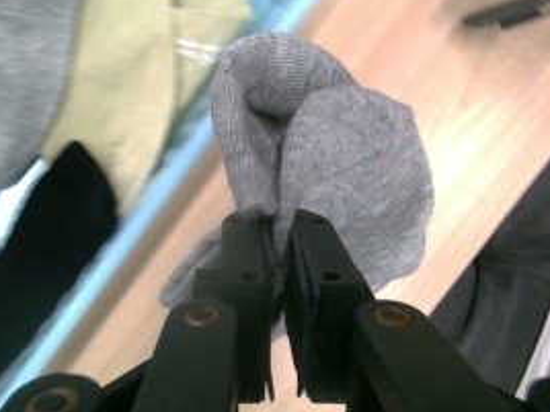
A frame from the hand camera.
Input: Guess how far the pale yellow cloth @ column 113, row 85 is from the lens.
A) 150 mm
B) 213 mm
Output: B
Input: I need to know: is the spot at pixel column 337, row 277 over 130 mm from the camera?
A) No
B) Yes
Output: A
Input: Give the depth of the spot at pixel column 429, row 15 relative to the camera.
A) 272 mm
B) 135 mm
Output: A
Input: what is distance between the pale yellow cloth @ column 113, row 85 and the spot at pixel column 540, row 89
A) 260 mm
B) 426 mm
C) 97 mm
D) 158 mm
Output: A
